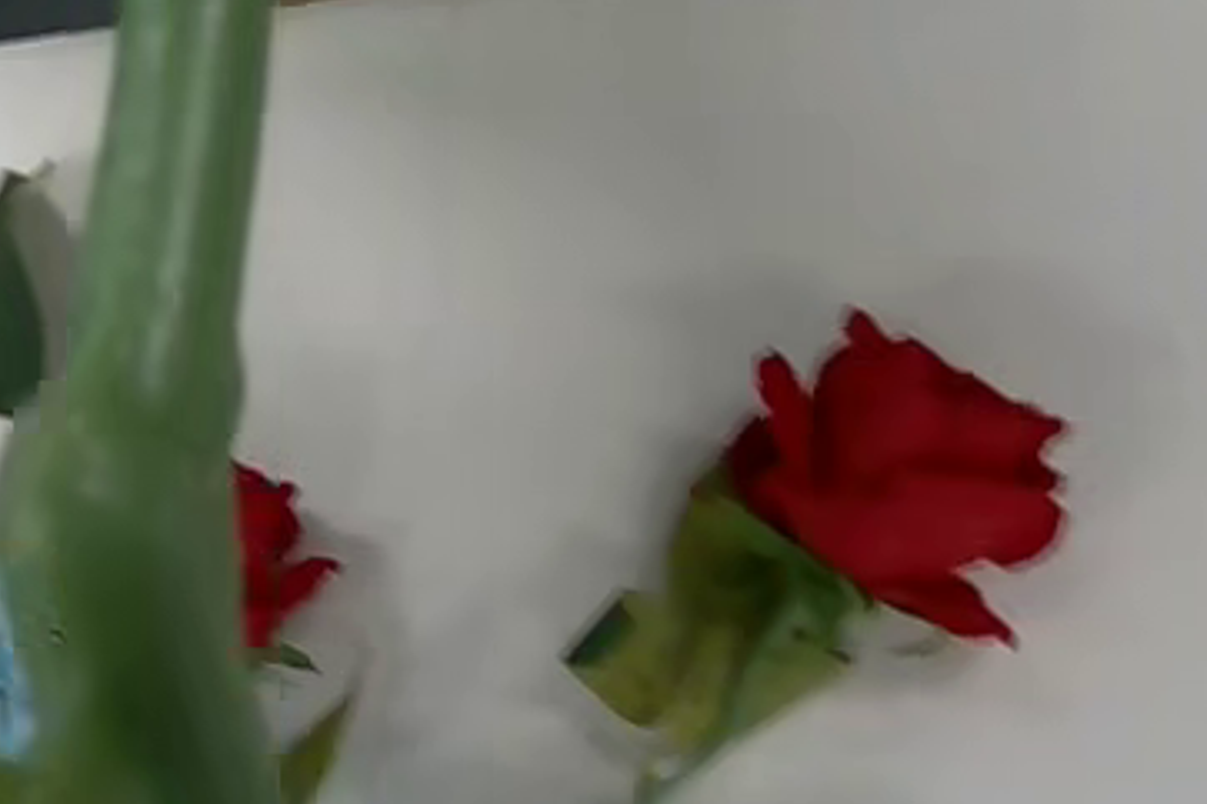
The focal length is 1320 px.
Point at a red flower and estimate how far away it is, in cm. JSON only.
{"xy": [898, 472], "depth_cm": 32.4}
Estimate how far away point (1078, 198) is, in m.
0.391
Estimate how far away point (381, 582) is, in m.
0.429
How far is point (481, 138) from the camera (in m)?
0.475
